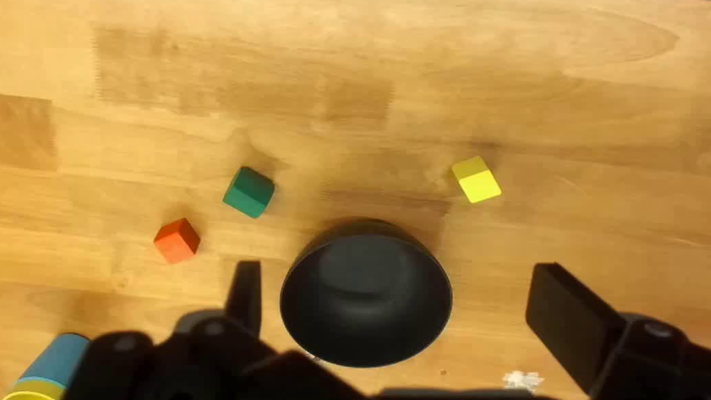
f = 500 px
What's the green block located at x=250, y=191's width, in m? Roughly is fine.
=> Approximately 0.04 metres.
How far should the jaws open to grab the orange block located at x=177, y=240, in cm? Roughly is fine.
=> The orange block located at x=177, y=240: about 4 centimetres.
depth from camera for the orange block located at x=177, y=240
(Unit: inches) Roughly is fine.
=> The orange block located at x=177, y=240 sits about 20 inches away.
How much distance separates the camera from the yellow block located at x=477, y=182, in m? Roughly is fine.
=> It's roughly 0.46 metres from the lens.
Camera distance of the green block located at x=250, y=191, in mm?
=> 477 millimetres or so.
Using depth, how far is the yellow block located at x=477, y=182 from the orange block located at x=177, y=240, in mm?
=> Roughly 301 millimetres in a straight line.
